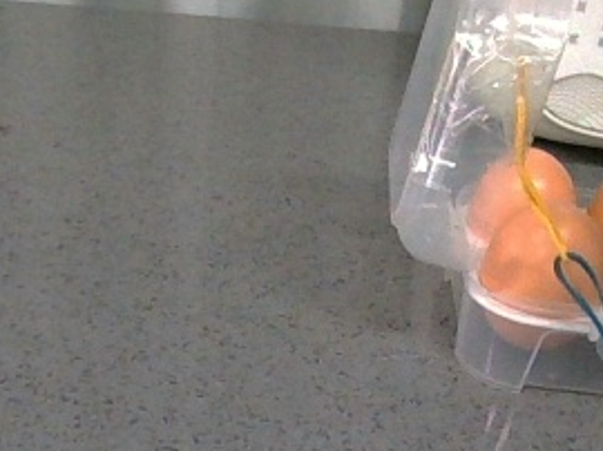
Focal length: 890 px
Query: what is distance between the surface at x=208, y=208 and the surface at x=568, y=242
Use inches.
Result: About 7 inches.
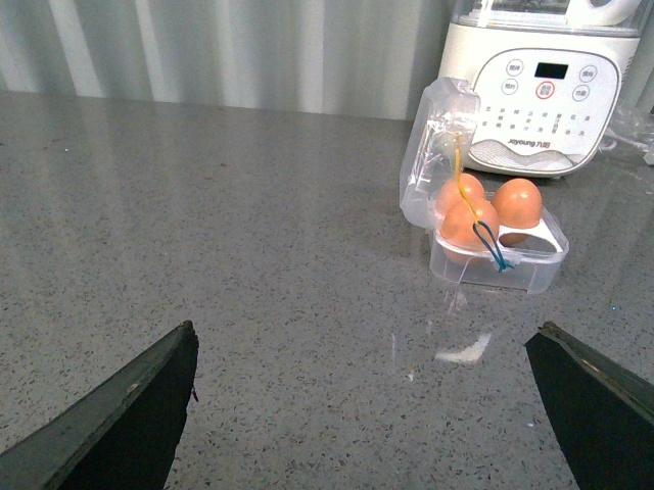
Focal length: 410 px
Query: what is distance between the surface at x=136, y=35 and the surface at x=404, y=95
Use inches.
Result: About 19 inches.
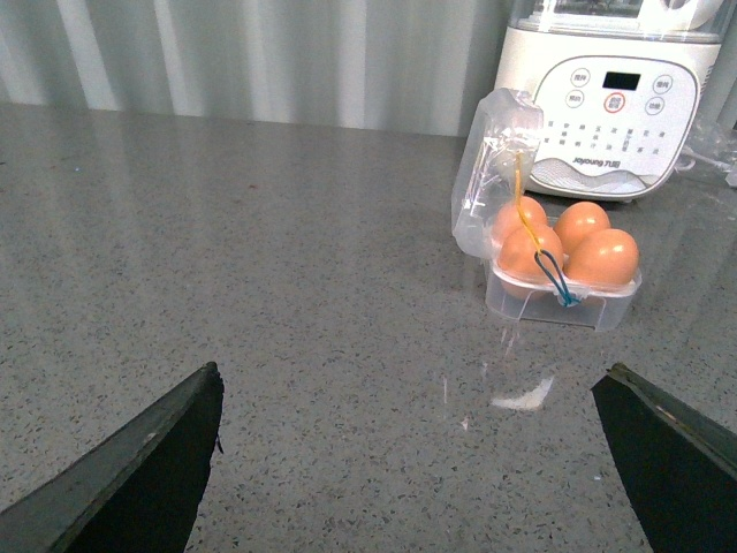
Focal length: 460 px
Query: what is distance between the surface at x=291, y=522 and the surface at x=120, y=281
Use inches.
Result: About 9 inches.
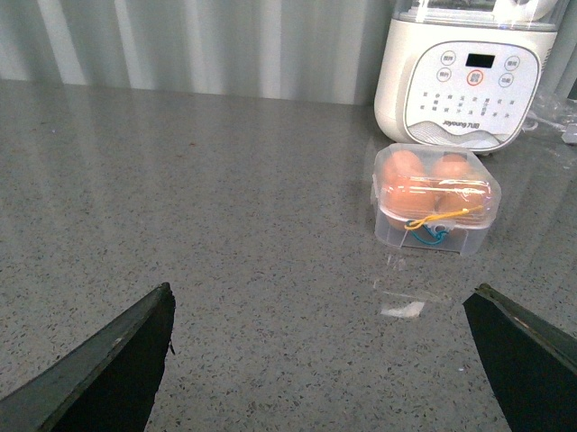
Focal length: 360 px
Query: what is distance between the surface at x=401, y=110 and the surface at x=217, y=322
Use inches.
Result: About 15 inches.
